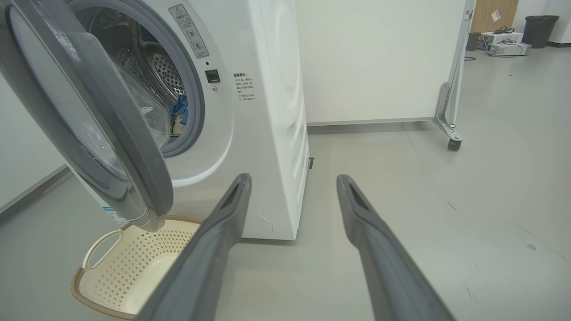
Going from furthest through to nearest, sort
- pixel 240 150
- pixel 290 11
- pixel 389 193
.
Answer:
pixel 389 193 > pixel 290 11 > pixel 240 150

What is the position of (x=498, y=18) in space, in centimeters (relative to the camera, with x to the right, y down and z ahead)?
(241.0, -156.6, 226.8)

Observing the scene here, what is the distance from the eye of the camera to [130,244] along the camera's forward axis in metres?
0.577

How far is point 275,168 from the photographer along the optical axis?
1.521 feet

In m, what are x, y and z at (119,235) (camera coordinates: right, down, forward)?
(-0.423, 0.198, 0.559)

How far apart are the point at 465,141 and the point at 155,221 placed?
1157 mm

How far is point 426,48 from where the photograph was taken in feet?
2.765

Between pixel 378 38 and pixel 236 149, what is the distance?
2.501 feet

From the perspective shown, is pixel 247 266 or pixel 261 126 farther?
pixel 247 266

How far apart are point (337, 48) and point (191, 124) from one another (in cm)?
70.5

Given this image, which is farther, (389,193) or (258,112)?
(389,193)

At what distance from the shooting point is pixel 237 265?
59.8cm

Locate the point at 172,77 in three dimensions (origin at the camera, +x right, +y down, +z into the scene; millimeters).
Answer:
(-383, -287, 760)

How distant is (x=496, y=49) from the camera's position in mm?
2043

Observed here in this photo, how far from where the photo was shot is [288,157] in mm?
537

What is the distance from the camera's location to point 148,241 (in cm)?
61.0

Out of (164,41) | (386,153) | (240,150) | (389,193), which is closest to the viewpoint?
(164,41)

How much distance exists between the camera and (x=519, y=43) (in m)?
2.010

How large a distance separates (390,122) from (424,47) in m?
0.329

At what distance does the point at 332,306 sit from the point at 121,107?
539 mm

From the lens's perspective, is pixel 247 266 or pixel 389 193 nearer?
pixel 247 266

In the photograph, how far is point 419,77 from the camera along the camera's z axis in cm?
90.5

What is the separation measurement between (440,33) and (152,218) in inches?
43.02
